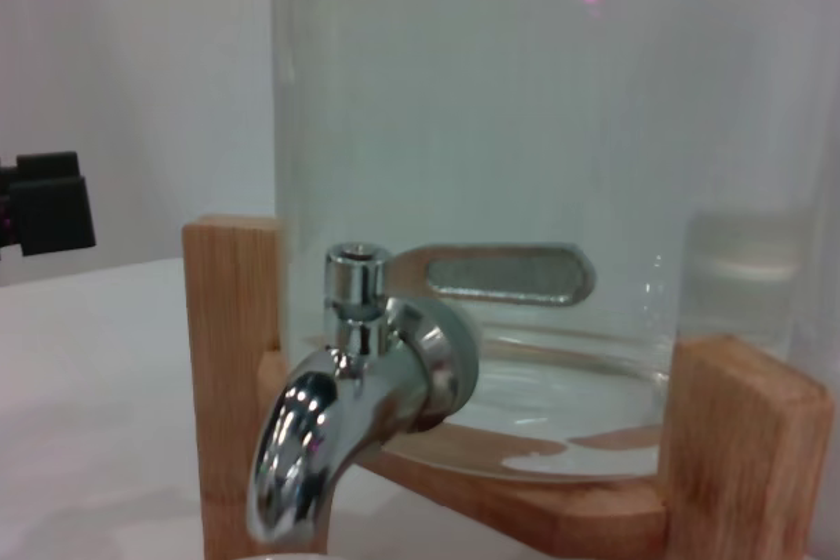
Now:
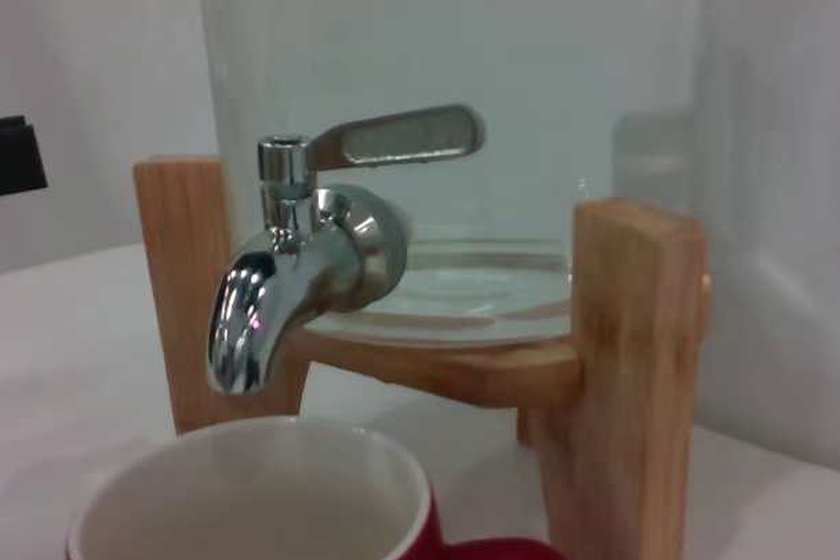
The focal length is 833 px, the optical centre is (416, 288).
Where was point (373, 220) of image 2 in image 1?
[440, 330]
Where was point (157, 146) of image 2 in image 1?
[206, 160]
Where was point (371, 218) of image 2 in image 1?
[438, 329]
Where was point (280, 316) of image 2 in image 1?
[340, 450]
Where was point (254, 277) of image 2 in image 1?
[313, 403]
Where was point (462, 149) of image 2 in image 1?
[567, 297]
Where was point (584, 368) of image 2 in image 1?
[669, 520]
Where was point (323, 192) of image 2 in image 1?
[390, 302]
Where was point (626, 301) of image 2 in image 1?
[732, 465]
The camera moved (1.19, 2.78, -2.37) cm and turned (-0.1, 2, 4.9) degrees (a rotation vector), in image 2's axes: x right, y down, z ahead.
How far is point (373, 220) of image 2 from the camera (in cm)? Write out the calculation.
In image 1: (440, 330)
Lens distortion: small
Without the rotation = (440, 330) rotated by (0.1, -2, -4.9) degrees = (414, 328)
Shift in y = 328 - 220 = 108 px
Pixels from centre = 328 - 288 = 40 px
Depth = (focal length * move down - pixels from centre * move ahead) / shift = (833 * 2.78 - 40 * (-2.37)) / 108 = (2315.74 - (-94.8)) / 108 = 2410.54 / 108 = 22.3 cm
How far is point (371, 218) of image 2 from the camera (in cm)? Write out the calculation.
In image 1: (438, 329)
Lens distortion: small
Without the rotation = (438, 329) rotated by (0.1, -2, -4.9) degrees = (412, 327)
Shift in y = 327 - 218 = 109 px
Pixels from centre = 327 - 288 = 39 px
Depth = (focal length * move down - pixels from centre * move ahead) / shift = (833 * 2.78 - 39 * (-2.37)) / 109 = (2315.74 - (-92.43)) / 109 = 2408.17 / 109 = 22.1 cm
